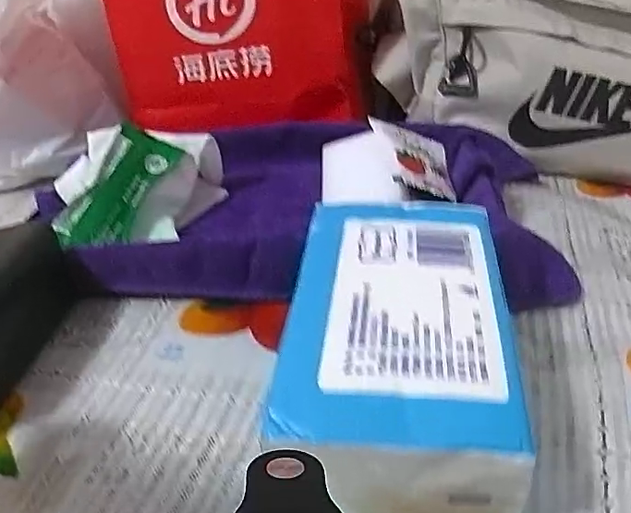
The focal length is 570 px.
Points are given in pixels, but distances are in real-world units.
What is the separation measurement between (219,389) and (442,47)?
36.1cm

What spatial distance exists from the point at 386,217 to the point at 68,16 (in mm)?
556

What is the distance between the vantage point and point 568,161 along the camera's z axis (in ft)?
1.479

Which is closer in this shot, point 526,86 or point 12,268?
point 12,268

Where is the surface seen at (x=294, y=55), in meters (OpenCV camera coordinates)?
(-0.017, -0.182, 0.488)

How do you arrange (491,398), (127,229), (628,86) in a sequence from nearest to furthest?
1. (491,398)
2. (127,229)
3. (628,86)

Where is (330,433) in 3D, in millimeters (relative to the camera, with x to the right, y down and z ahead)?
(5, 54, 168)

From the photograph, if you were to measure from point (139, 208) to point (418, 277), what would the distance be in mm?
230

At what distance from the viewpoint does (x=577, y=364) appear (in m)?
0.263

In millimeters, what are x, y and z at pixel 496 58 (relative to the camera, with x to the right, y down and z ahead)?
(147, -172, 440)

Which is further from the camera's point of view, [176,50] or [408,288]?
[176,50]

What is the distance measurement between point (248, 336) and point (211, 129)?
0.305 m

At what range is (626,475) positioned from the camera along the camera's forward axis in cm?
20.3

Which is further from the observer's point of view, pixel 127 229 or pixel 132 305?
pixel 127 229

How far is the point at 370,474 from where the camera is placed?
0.171 meters

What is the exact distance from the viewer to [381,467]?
16.8 centimetres

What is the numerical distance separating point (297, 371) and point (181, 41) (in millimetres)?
414

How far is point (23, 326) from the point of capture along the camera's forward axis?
29.1 cm

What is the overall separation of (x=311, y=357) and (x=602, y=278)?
228 millimetres

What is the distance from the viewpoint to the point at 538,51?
42.5cm

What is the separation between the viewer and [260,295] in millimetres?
321

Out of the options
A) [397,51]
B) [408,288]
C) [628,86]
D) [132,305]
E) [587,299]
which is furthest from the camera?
[397,51]

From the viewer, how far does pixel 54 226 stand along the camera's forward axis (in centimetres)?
35.4
